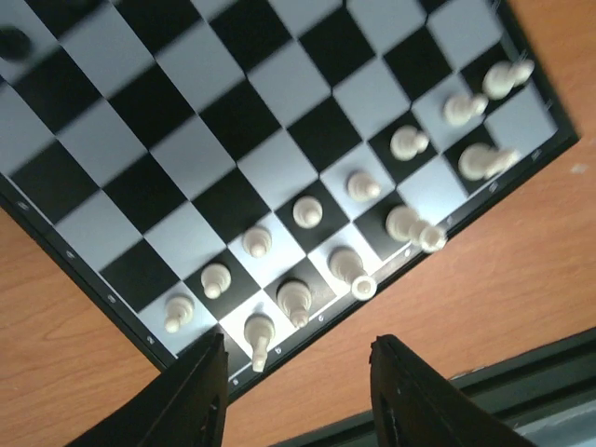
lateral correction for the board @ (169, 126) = left
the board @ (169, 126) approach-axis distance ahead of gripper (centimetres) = 11.6
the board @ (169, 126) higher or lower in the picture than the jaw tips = higher
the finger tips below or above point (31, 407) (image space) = above
